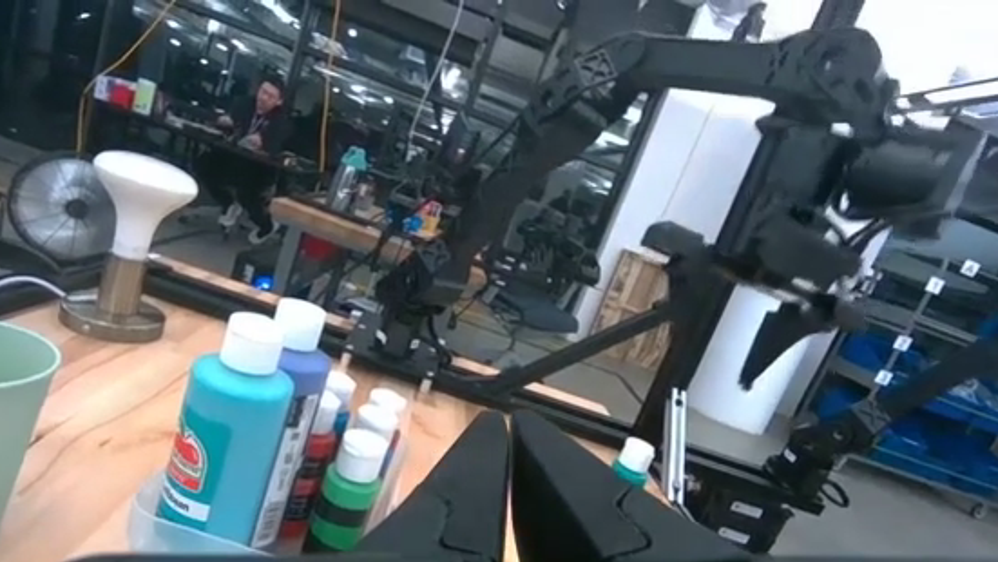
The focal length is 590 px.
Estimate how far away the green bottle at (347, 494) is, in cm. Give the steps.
True size ~ 3.2 cm
Opposite edges: (323, 486), (372, 503)
Size in pixels = sqrt((372 - 323)**2 + (503 - 486)**2) = 52 px
Distance from the camera = focal length * true size / size in pixels = 590 * 3.2 / 52 = 36.3 cm
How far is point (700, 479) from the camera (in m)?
0.801
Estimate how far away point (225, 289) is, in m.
0.805
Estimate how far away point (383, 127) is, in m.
3.851
